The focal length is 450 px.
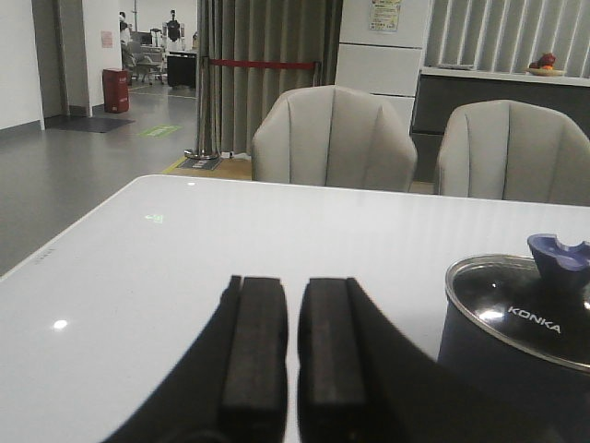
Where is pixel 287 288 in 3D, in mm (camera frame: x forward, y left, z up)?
(533, 10, -103)

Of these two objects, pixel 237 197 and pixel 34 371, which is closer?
pixel 34 371

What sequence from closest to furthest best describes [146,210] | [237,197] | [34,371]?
[34,371] → [146,210] → [237,197]

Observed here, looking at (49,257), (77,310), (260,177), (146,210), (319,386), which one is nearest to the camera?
(319,386)

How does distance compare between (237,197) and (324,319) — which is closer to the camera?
(324,319)

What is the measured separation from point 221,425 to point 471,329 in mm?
301

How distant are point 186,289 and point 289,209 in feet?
1.008

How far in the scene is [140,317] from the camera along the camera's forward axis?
45.6 cm

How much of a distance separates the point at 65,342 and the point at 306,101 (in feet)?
3.506

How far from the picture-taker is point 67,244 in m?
0.539

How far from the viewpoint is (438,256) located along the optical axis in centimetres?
64.6

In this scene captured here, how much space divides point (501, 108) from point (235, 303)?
144.6cm

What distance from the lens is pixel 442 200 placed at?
0.891 meters

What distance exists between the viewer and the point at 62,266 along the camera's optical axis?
0.504 metres

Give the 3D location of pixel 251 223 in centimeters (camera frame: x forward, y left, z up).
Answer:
(70.8, 7.0, -3.6)

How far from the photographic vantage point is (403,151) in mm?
1289

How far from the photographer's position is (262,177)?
1.302 metres

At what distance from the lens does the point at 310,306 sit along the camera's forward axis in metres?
0.105

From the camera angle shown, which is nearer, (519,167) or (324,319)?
(324,319)

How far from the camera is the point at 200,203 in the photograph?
76.6cm

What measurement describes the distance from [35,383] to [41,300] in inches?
4.53

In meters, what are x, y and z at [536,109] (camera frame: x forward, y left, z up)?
(1.354, -0.716, 0.271)

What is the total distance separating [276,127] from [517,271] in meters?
0.987
